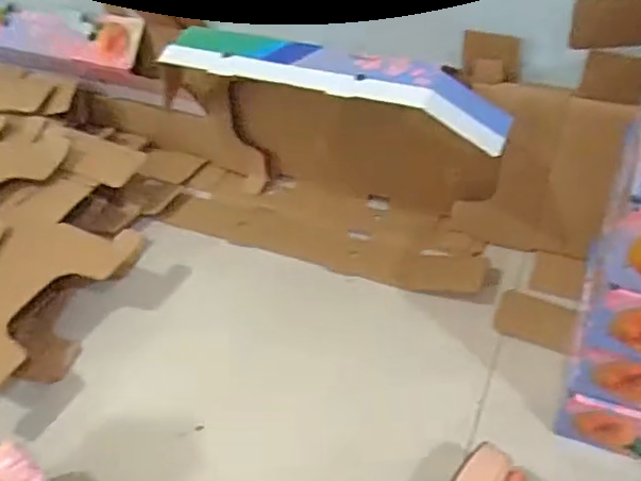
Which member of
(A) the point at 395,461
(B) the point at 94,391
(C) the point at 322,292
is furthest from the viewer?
(C) the point at 322,292

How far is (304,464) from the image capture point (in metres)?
0.71

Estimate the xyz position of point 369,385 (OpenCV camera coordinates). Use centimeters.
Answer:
(6.3, 18.7, 78.1)

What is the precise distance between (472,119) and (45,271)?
589 mm

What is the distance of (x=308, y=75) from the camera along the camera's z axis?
80.2 centimetres

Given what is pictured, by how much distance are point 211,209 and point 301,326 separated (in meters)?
0.30

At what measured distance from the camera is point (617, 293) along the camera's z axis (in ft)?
1.66

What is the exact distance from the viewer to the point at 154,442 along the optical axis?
0.74 meters

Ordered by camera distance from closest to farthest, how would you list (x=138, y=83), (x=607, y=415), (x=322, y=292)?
(x=607, y=415) → (x=322, y=292) → (x=138, y=83)

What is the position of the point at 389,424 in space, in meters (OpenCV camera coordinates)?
(0.085, 0.226, 0.746)

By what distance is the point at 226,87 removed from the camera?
995 millimetres

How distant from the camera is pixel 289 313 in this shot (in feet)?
2.86

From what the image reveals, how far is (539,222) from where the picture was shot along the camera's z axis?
0.89 meters

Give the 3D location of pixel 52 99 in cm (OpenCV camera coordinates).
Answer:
(-47.9, -25.3, 111.5)

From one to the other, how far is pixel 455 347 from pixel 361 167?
0.35 meters

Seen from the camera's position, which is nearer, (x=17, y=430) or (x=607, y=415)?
(x=607, y=415)

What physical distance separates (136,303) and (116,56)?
0.43 meters

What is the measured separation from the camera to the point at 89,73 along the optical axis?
3.711ft

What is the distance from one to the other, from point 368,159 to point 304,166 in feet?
0.40

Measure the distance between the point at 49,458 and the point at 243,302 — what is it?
31.0 centimetres

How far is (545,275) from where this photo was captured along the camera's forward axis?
34.49 inches

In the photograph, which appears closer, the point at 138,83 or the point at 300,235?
the point at 300,235
